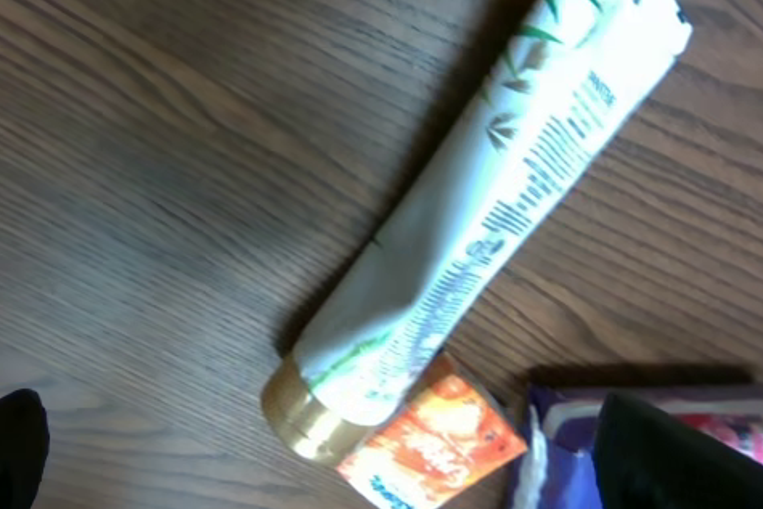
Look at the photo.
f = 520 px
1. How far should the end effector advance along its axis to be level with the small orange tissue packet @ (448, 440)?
0.097 m ahead.
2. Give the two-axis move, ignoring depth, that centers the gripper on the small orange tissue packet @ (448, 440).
Adjust 0.062 m right and 0.111 m down.
